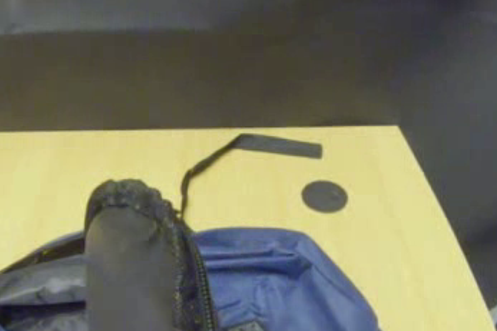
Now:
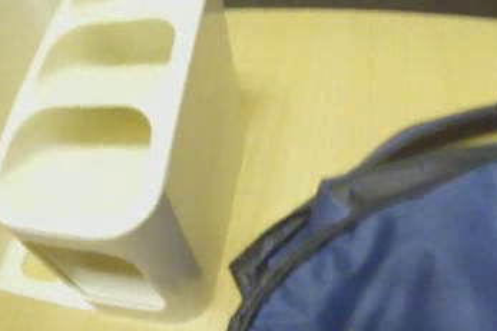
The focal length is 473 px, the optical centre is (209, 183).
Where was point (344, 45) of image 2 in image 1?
[34, 168]
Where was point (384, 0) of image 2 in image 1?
[79, 121]
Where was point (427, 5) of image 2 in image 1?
[115, 122]
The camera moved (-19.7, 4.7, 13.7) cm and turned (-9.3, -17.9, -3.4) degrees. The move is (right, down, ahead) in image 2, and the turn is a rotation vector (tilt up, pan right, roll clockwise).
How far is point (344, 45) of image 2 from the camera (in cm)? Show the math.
Same point in image 1: (34, 168)
Lens distortion: too large to triangulate
Depth by eye ≈ 52.5 cm
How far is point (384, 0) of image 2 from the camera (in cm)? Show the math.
Same point in image 1: (79, 121)
Lens distortion: too large to triangulate
Depth by eye ≈ 54.5 cm
